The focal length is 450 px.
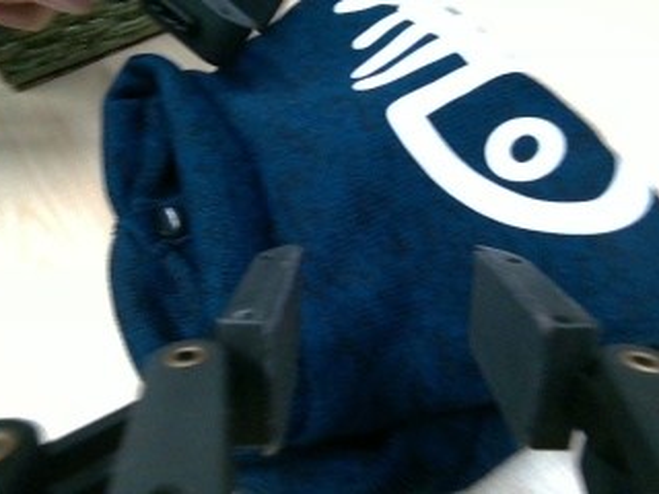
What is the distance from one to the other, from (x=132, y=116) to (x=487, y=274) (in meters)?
0.16

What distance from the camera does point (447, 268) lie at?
0.409 feet

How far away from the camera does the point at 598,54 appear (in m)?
0.24

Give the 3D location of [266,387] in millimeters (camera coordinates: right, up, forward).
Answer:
(-10, -22, 70)

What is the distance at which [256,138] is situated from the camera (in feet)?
0.57

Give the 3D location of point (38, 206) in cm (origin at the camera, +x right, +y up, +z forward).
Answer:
(-14.5, 2.0, 22.6)

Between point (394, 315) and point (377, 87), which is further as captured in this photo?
point (377, 87)

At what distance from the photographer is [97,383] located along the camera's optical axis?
0.17 meters

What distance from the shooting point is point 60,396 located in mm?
164

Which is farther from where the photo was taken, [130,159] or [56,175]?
[56,175]

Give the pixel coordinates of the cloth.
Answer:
[390,235]

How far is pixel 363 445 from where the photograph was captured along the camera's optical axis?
0.10 m

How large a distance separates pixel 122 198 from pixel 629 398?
173 mm

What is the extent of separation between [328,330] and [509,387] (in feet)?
0.17

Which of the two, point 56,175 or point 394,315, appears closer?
point 394,315

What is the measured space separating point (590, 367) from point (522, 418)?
15mm

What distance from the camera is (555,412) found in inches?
2.70

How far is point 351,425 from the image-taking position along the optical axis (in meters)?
0.10
